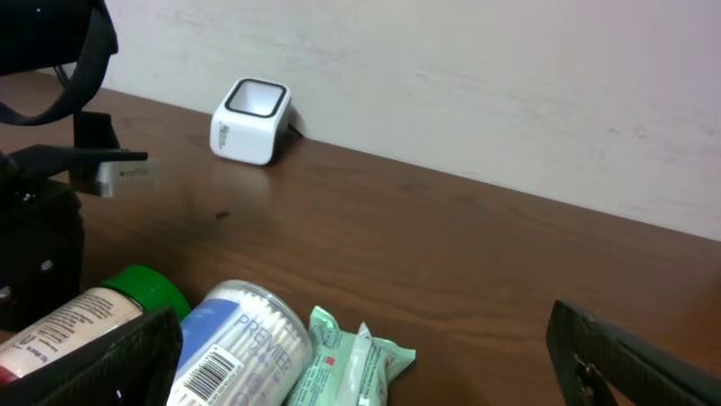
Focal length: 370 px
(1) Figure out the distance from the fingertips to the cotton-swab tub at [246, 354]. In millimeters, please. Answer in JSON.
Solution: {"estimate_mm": 121}
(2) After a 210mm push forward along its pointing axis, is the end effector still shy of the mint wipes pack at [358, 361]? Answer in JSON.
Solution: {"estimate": false}
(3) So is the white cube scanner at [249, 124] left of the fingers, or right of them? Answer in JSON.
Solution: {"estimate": "left"}
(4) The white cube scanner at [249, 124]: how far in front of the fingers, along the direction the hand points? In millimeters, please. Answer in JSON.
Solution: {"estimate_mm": 414}
